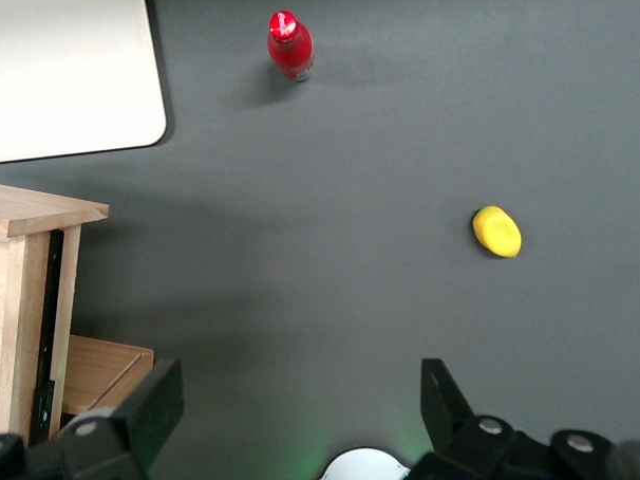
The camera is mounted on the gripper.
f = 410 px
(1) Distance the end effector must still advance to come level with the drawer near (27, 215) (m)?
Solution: 0.197
